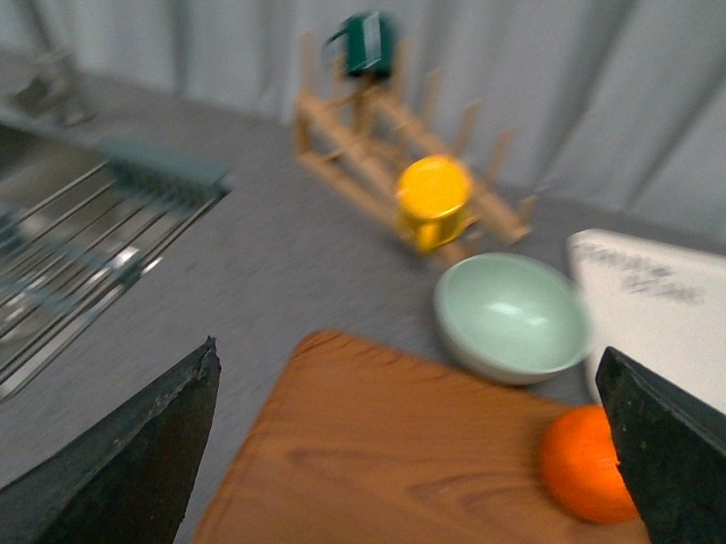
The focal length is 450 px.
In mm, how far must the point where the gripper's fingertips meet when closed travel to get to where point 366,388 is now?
296

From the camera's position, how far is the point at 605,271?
1.785ft

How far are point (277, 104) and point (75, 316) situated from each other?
0.464 metres

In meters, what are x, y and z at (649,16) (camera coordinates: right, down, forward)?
(0.304, -0.279, 0.476)

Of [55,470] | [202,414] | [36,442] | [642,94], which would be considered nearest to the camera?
[55,470]

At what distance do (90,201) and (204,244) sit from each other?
0.606 ft

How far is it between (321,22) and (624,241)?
507 mm

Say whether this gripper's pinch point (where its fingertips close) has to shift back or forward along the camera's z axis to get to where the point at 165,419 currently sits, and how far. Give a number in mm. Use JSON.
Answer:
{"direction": "back", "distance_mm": 25}

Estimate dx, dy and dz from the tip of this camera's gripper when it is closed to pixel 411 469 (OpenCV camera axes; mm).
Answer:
(26, 126, 238)

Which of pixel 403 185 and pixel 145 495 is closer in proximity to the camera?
pixel 145 495

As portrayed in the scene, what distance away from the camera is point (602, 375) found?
3.86 inches

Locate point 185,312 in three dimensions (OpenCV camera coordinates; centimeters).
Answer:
(-17.5, 3.3, 44.6)

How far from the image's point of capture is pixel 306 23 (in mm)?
633

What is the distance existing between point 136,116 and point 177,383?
0.784 m

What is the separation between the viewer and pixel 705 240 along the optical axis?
61.3 cm

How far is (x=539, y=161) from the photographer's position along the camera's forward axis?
2.050 ft

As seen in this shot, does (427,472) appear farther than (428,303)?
No

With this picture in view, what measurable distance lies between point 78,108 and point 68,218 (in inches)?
9.82

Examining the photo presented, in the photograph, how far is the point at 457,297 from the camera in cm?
43.2

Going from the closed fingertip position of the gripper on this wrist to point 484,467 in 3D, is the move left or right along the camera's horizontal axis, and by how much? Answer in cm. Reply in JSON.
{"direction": "right", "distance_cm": 8.4}

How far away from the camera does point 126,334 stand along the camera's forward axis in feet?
1.378

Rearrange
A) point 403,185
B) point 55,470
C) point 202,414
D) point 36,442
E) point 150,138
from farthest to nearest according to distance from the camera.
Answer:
point 150,138 > point 403,185 > point 36,442 > point 202,414 > point 55,470

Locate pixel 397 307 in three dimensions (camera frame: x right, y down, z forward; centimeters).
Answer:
(3.6, 3.0, 47.2)

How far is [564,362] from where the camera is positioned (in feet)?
1.329

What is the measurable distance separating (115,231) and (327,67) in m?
0.371

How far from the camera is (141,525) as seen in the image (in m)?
0.073
